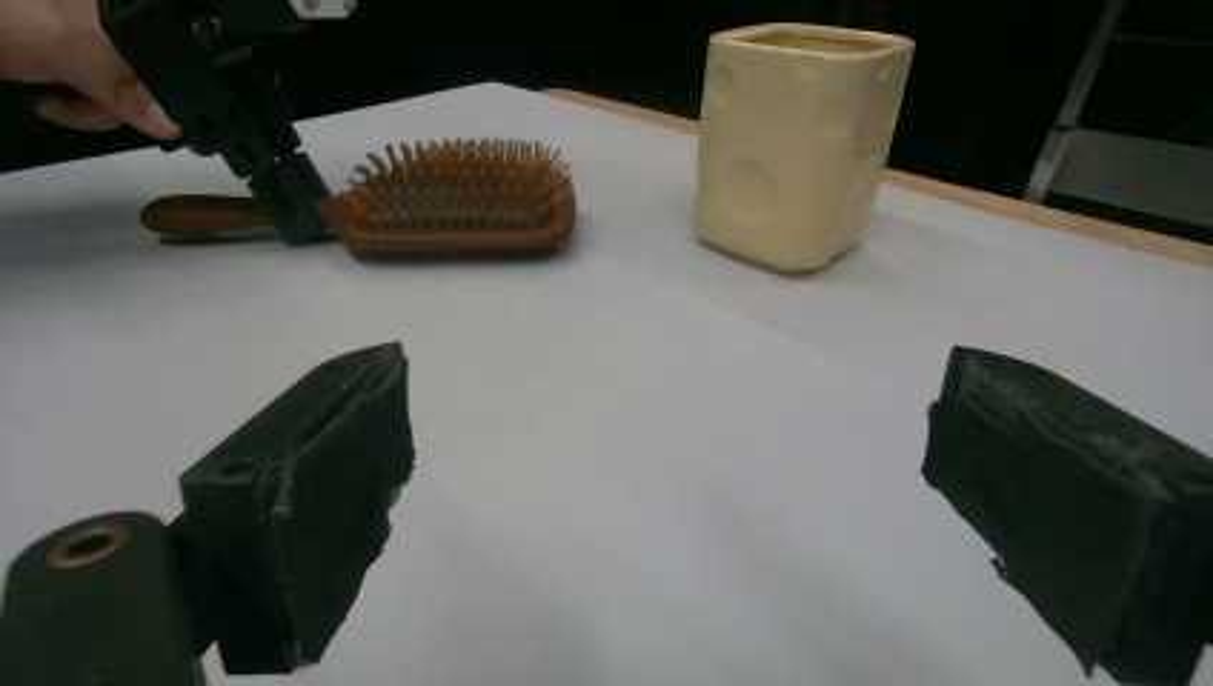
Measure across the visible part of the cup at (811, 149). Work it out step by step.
Real size ≈ 9.6 cm
Endpoints: (699, 136), (886, 159)
Size in the image = √((886 - 699)² + (159 - 136)²) = 188 px
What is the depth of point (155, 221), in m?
0.341
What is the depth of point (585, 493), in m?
0.206
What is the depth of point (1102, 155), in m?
1.401
